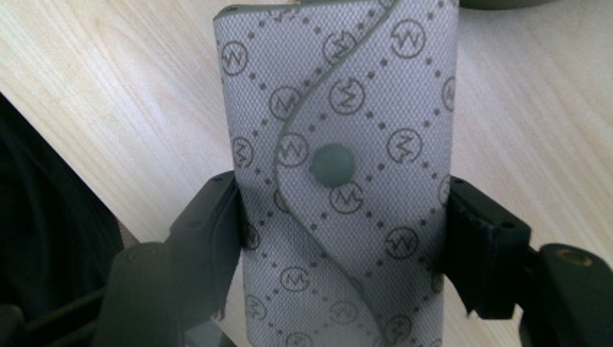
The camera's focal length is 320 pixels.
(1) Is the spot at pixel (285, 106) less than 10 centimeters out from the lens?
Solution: Yes
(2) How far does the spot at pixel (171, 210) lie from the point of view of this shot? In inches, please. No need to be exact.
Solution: Close to 7 inches.
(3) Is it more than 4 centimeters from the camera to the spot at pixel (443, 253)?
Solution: Yes
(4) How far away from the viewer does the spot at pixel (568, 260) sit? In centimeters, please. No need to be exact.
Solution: 6 centimeters or so.
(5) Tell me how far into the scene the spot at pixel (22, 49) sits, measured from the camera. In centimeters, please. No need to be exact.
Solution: It's about 16 centimeters away.
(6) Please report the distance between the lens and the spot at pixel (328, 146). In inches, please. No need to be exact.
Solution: Its depth is about 3 inches.
